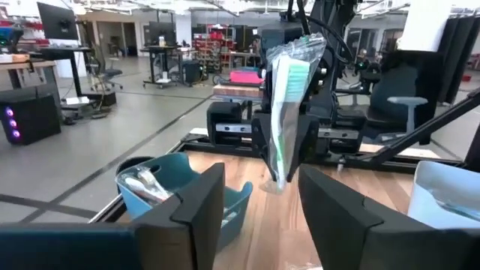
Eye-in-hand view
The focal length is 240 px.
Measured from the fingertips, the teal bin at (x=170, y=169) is 39.6 cm away.
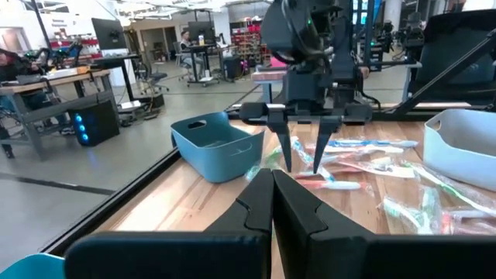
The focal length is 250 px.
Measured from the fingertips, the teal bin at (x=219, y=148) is 33.0 cm away.
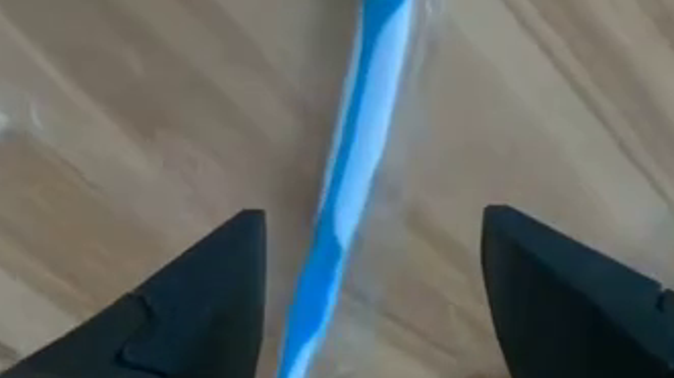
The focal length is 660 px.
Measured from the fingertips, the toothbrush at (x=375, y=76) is 6.2 cm away.
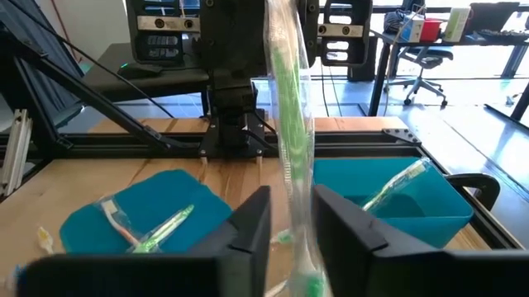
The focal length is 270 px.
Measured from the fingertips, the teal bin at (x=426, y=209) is 37.4 cm away.
